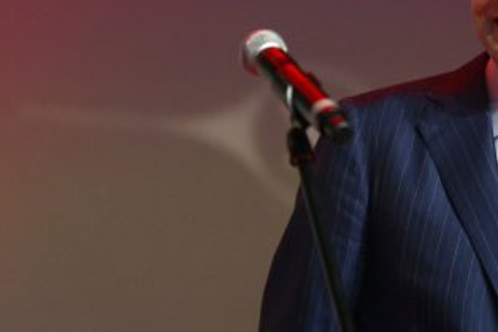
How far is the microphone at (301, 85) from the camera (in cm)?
606.4
